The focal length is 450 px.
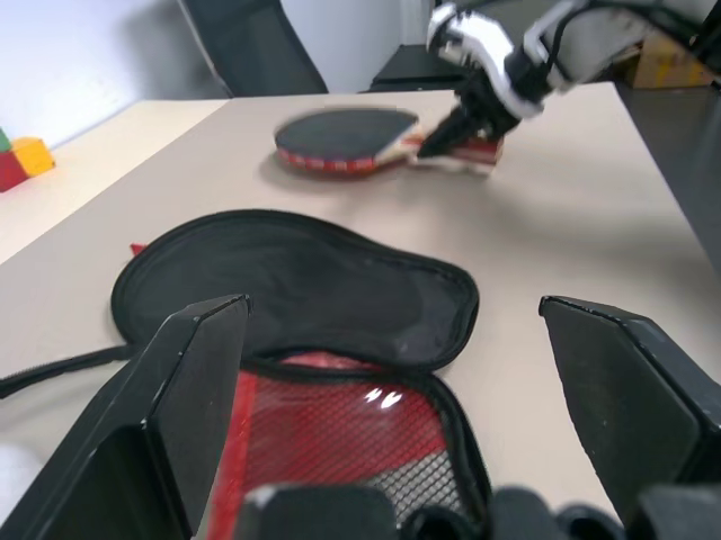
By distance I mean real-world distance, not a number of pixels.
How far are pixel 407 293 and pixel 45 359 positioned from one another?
24.9cm

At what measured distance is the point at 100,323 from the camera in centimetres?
32.2

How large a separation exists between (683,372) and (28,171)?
0.725 meters

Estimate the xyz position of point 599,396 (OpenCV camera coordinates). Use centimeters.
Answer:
(4.3, 2.2, 8.0)

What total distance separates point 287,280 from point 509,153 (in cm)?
28.9

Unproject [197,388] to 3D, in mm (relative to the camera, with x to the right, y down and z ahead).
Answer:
(-26, 19, 71)

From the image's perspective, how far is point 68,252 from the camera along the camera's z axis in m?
0.410

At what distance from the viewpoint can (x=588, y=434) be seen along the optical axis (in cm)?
8.3

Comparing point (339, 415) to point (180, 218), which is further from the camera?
point (180, 218)

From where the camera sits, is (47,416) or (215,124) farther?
(215,124)

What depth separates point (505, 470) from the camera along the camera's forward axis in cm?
20.6

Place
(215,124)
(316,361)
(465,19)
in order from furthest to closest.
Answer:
1. (215,124)
2. (465,19)
3. (316,361)

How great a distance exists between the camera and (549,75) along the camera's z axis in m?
0.334

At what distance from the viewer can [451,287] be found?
0.305m

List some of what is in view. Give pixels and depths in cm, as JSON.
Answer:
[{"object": "case", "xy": [303, 282], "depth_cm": 32.7}]

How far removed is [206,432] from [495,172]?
422 mm

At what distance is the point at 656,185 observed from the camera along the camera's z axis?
0.396 metres

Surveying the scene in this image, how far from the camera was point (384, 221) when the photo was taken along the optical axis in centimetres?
39.2
